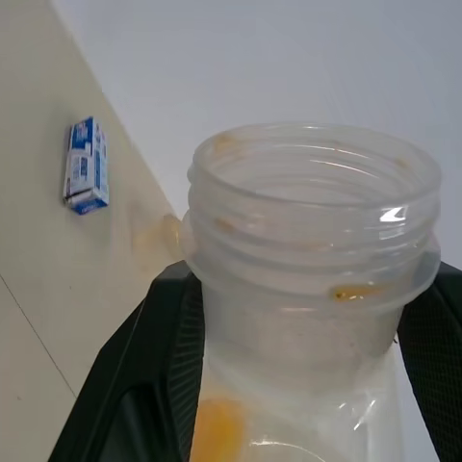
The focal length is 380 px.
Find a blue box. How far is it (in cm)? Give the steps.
Position in the image: (87, 166)
Edges: (65, 166), (107, 166)
Size in the image = 107 - 65 = 42 px
True size ≈ 4.7 cm
Distance from the camera = focal length · true size / size in the image = 380 · 4.7 / 42 = 42.5 cm
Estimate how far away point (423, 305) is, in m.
0.07
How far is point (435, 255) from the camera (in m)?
0.08
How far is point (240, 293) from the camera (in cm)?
7.1
